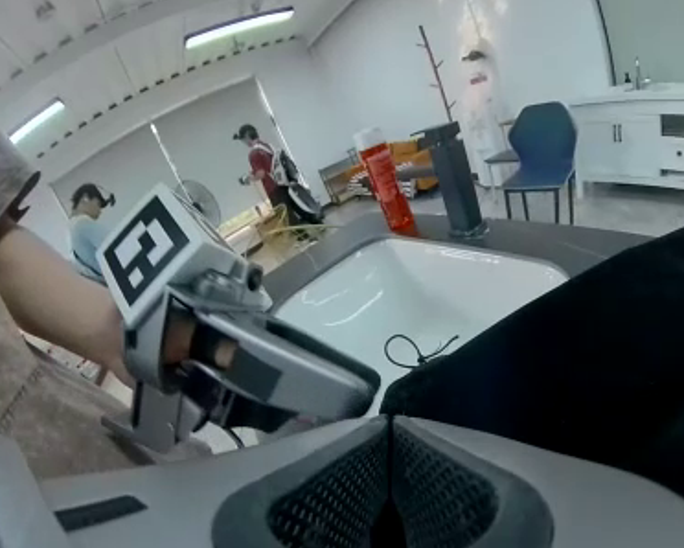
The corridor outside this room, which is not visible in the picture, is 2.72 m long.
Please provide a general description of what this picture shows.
A hand-held device bearing a black-and-white marker is positioned near a white basin set in a dark countertop, with a red bottle, a blue chair and two people in the room beyond.
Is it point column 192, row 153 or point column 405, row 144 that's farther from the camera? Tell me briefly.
The more distant is point column 192, row 153.
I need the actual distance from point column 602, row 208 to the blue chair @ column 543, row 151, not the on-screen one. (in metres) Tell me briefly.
Around 0.69 m, point to point.
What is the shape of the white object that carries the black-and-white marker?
Cube-like
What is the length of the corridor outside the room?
2.72 m
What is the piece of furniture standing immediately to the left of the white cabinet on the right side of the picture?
A blue chair
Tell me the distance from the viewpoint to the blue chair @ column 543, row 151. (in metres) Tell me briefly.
Somewhere near 1.40 m.
